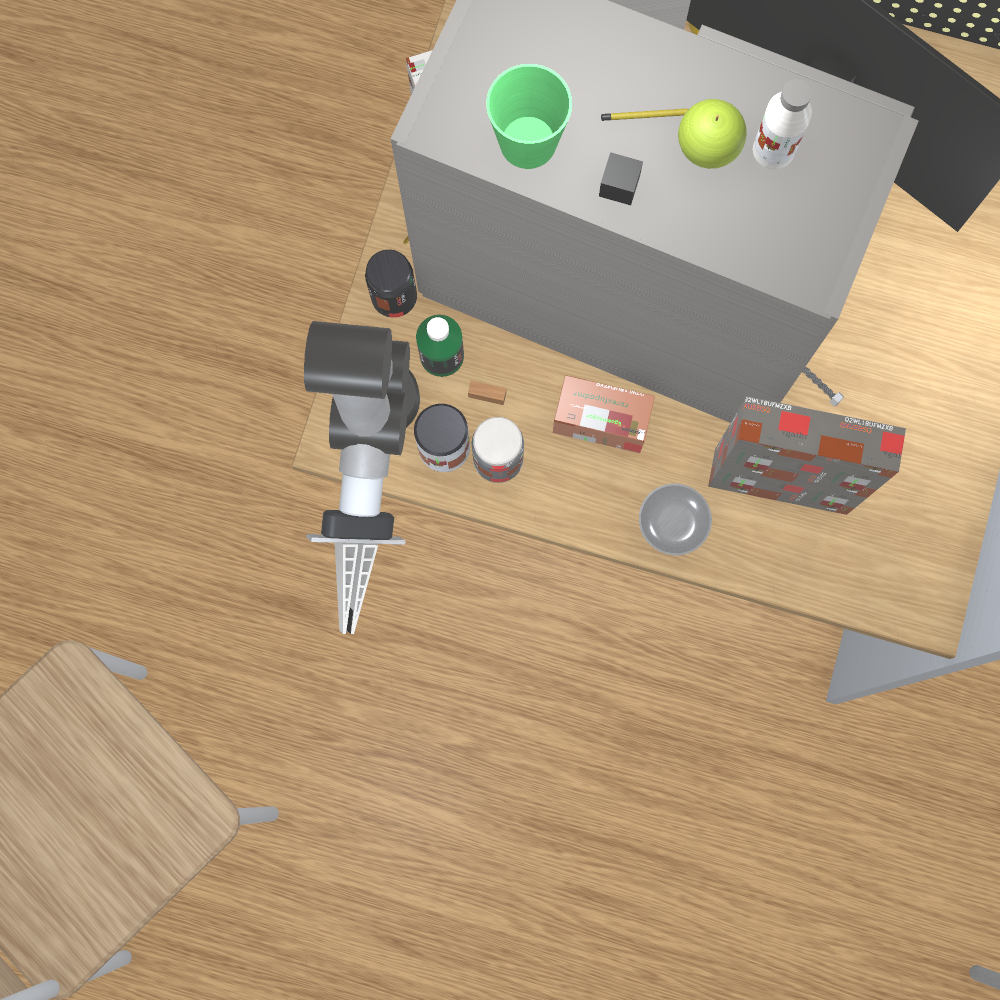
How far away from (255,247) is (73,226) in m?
0.384

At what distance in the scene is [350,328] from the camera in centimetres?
173.1

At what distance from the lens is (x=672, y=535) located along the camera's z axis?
209.8 cm

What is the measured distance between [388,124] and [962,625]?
168.8 cm

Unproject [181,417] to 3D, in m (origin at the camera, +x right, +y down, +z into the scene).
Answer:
(-0.647, -0.168, 3.021)

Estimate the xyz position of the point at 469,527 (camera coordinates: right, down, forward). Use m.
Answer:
(-0.061, 0.055, 2.973)

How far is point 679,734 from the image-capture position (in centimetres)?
289.2

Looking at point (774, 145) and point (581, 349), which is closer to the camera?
point (774, 145)

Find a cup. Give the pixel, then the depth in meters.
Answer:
(528, 113), 1.658 meters

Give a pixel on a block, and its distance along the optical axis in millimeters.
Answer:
(620, 178), 1614 millimeters

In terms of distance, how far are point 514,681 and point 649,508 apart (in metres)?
0.902

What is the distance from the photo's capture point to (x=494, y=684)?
9.556ft

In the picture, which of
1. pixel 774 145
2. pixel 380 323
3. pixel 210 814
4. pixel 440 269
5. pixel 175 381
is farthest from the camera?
pixel 175 381

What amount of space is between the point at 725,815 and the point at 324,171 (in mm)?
1546

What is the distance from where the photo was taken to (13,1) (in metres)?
3.202

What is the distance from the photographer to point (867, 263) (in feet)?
7.146

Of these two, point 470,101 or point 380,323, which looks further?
point 380,323

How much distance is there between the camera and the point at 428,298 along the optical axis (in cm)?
217.1

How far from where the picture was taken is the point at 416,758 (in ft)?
9.469
